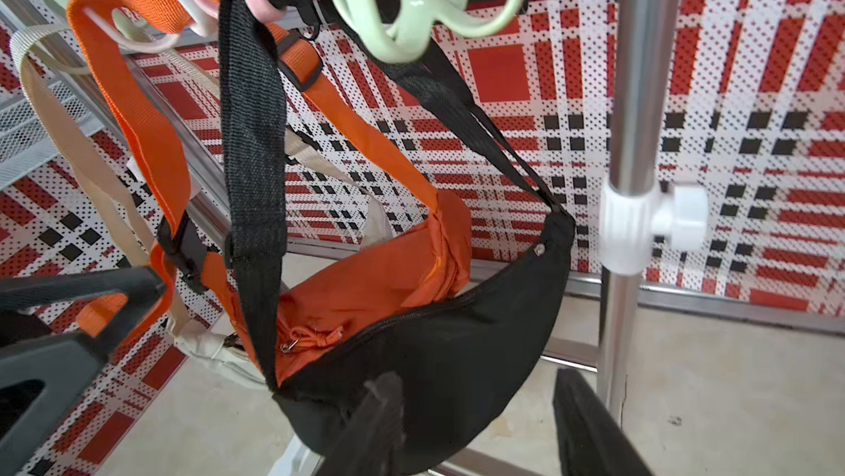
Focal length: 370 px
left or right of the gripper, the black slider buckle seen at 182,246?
Left.
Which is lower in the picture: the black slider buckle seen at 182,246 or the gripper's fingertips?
The gripper's fingertips.
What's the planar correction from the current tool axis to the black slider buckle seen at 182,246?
Left: 8.9 in and down: 2.8 in.
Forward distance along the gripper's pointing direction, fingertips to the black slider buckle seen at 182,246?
6.7 in.
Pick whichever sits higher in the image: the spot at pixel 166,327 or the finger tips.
The spot at pixel 166,327.
